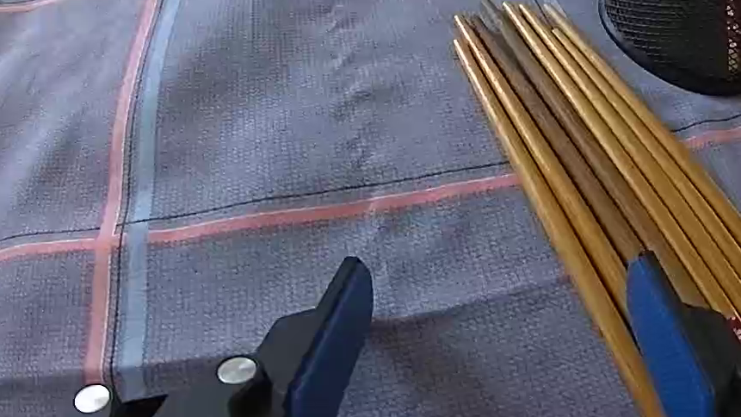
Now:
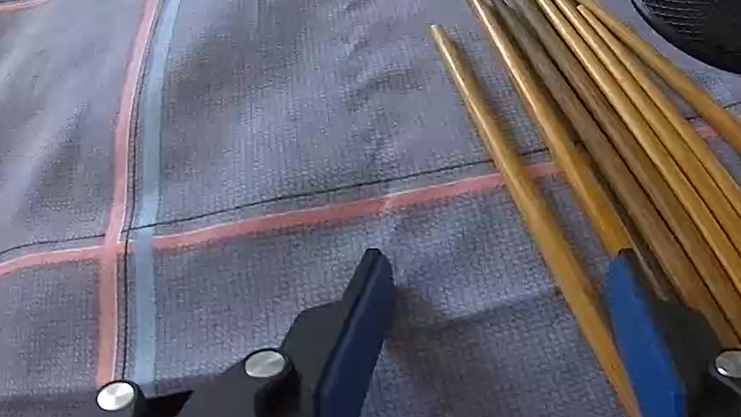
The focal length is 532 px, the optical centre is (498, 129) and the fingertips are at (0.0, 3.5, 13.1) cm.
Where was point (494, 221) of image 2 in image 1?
[472, 225]
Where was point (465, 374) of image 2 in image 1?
[442, 364]
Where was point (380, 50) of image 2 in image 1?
[367, 66]
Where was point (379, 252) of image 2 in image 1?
[357, 259]
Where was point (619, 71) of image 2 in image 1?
[591, 90]
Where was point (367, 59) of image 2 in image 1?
[353, 74]
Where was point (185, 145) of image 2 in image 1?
[179, 147]
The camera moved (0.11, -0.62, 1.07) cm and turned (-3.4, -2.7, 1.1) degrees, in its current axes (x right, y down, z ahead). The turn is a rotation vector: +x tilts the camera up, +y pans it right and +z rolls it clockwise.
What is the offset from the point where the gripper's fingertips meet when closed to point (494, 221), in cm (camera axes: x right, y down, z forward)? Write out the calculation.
In image 1: (472, 225)
Lens distortion: small
Without the rotation = (472, 225) rotated by (3.4, 2.7, -1.1) degrees = (499, 193)
Disparity in y = 193 − 221 = -28 px
Pixels from centre = 193 − 129 = 64 px
Depth = (focal length × move down − pixels from centre × move ahead) / disparity = (532 × (-0.62) − 64 × 1.07) / (-28) = (-329.84 − 68.48) / (-28) = -398.32 / (-28) = 14.2 cm
Right of the camera = (x − centre x) × depth / focal length = (494 − 498) × 14.2 / 532 = -0.1 cm
Down from the camera = (y − centre y) × depth / focal length = (221 − 129) × 14.2 / 532 = 2.5 cm
From the fingertips = (right, down, depth) − fingertips = (-0.1, 2.5, 14.2) − (0.0, 3.5, 13.1) = (-0.1, -1.0, 1.1) cm
Between the fingers? maybe
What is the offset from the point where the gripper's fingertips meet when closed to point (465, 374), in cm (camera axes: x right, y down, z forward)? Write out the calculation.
In image 1: (442, 364)
Lens distortion: significant, but it mostly cancels in the depth
Without the rotation = (442, 364) rotated by (3.4, 2.7, -1.1) degrees = (472, 327)
Disparity in y = 327 − 374 = -47 px
Pixels from centre = 327 − 129 = 198 px
Depth = (focal length × move down − pixels from centre × move ahead) / disparity = (532 × (-0.62) − 198 × 1.07) / (-47) = (-329.84 − 211.86) / (-47) = -541.7 / (-47) = 11.5 cm
Right of the camera ≈ -0.8 cm
Down from the camera ≈ 5.7 cm
From the fingertips = (right, down, depth) − fingertips = (-0.8, 5.7, 11.5) − (0.0, 3.5, 13.1) = (-0.8, 2.2, -1.6) cm
Between the fingers? maybe
